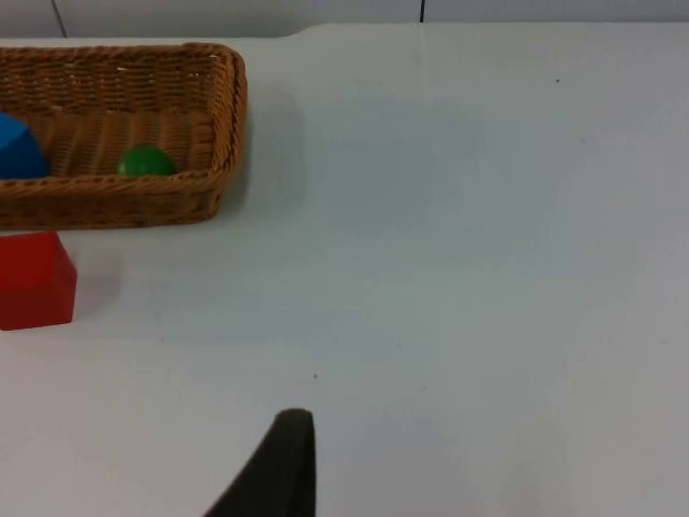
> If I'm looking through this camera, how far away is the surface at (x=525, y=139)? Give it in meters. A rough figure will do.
Somewhere near 0.61 m.
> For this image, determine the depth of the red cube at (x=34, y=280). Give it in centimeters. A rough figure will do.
Somewhere near 44 cm.
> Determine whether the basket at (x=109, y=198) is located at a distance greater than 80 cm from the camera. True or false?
False.
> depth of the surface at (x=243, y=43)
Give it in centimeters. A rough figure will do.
70 cm, roughly.
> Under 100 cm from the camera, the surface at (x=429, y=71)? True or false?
True.
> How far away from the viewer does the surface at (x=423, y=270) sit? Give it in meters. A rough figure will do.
Looks like 0.51 m.
